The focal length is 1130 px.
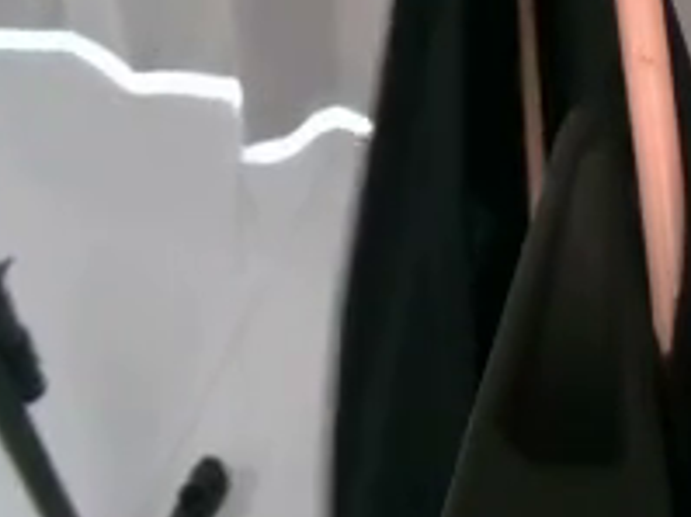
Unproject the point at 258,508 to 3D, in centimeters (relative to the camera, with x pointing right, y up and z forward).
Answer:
(-8.5, -26.5, 127.8)

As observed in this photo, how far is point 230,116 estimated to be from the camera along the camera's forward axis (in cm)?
160.3

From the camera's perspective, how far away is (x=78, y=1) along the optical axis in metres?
1.61

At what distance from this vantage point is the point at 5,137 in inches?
62.90

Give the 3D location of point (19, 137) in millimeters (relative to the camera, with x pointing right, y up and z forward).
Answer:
(-424, 166, 1598)

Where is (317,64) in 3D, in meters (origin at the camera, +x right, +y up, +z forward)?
(-0.032, 0.259, 1.512)

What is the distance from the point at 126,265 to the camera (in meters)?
1.48

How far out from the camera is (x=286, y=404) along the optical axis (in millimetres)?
1354

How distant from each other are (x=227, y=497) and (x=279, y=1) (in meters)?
0.59

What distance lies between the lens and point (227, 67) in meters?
1.56

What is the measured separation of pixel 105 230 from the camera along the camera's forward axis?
4.940 feet

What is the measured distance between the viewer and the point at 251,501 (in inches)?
50.56

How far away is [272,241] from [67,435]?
0.34 m

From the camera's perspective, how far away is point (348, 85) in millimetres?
1531
